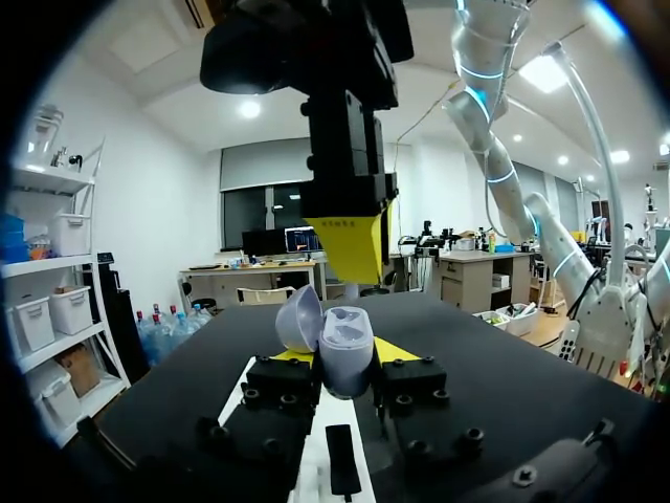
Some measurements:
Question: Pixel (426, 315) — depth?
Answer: approximately 0.50 m

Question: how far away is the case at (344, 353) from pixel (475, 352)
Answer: approximately 0.32 m

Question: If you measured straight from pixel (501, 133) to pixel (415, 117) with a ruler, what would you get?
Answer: approximately 1.36 m

